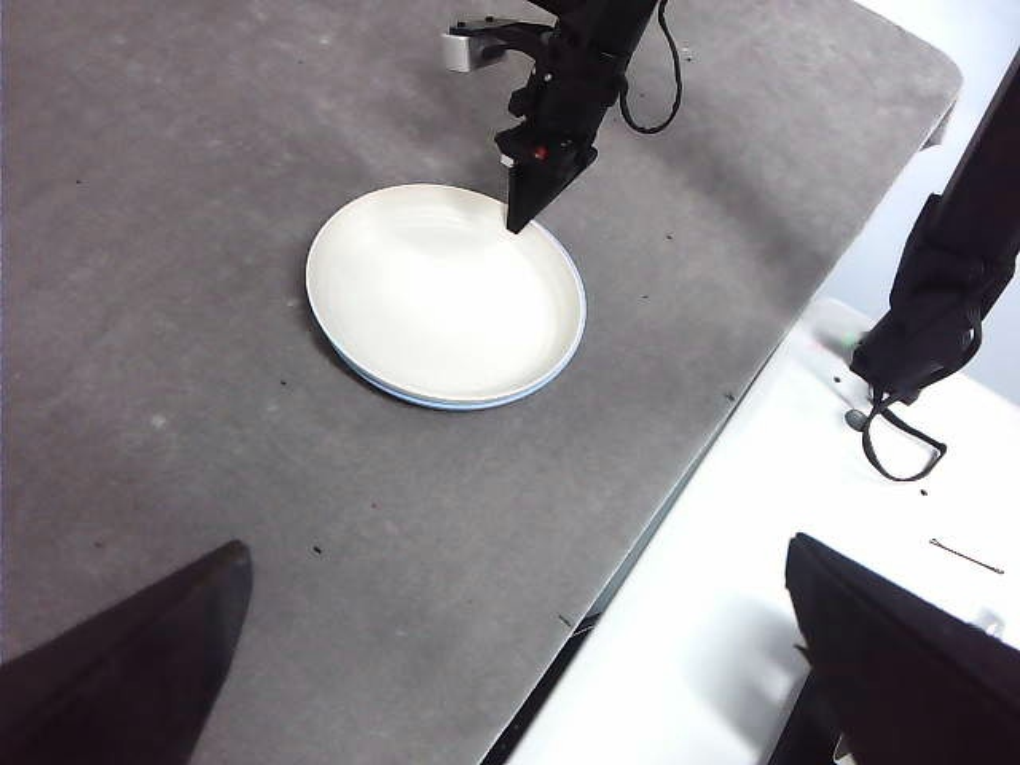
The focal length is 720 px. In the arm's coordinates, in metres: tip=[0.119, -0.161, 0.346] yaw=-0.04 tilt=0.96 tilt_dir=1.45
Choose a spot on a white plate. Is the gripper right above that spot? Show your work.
White plate: at (455, 311)
Going straight down, the gripper lands: below the picture
Offset right in the picture ≈ -0.014 m
Offset up in the picture ≈ 0.308 m
Picture right, in the arm's axes = (cos(yaw), sin(yaw)) = (cos(-0.04), sin(-0.04)) = (0.999, -0.040)
Picture up, in the arm's axes = (-sin(yaw), cos(yaw)) = (0.040, 0.999)
Move = offset right × picture right + offset up × picture up = -0.014 × (0.999, -0.040) + 0.308 × (0.040, 0.999) = (-0.002, 0.308) m
Goal = tip + move = (0.119, -0.161) + (-0.002, 0.308) = (0.117, 0.147) m
Distance to move = √((-0.002)² + 0.308²) = 0.308 m
Lined up (within 0.02 m)? 0.308 ≥ 0.02, so no
